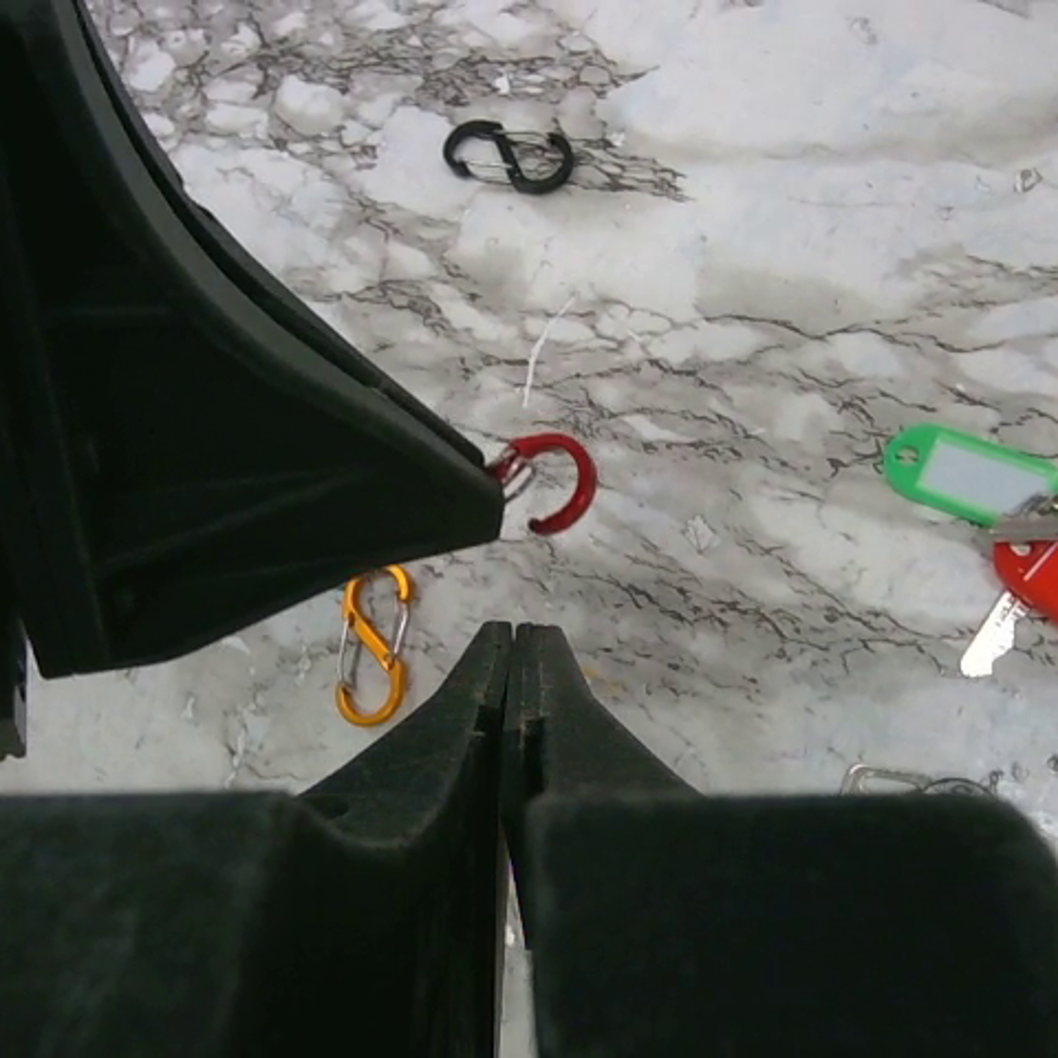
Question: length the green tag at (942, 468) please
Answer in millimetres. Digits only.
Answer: 38

